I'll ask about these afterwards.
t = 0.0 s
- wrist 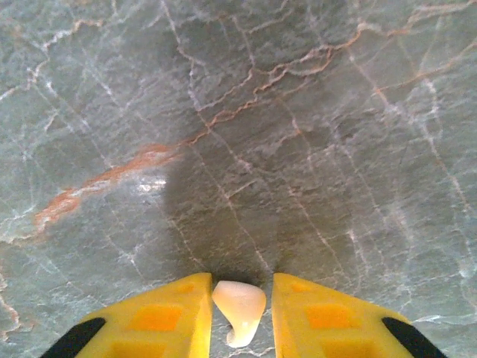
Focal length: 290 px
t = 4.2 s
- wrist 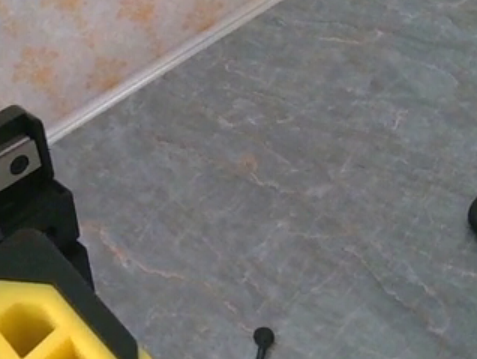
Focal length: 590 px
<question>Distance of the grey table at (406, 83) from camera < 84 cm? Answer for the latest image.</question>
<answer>Yes.</answer>
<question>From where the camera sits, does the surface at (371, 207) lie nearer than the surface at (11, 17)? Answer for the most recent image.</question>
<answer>Yes.</answer>
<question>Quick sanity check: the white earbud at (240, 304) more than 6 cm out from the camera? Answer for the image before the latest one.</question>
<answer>Yes.</answer>
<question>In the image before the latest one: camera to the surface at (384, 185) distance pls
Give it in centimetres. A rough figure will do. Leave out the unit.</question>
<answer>7</answer>
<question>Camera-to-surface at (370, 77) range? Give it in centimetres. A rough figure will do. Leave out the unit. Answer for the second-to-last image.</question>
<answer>6</answer>
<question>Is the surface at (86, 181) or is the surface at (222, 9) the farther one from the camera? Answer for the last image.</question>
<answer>surface at (222, 9)</answer>
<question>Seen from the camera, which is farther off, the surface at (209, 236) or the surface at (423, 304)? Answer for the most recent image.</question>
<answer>surface at (209, 236)</answer>
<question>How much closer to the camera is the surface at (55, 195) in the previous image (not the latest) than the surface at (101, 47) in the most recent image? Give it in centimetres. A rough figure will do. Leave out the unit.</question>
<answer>63</answer>
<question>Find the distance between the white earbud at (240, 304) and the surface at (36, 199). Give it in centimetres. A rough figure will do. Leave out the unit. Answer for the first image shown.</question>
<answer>7</answer>
